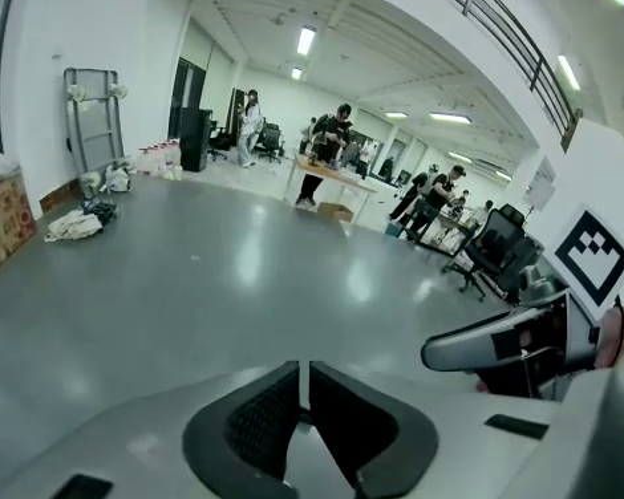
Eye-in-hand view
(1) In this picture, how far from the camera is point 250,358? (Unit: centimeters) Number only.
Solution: 73.2
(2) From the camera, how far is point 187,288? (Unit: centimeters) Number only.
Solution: 89.5
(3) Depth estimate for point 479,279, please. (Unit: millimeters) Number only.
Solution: 2758
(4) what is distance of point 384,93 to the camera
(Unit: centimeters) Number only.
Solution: 404.5
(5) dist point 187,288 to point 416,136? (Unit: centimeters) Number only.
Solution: 757.5
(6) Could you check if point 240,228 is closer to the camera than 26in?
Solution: Nope
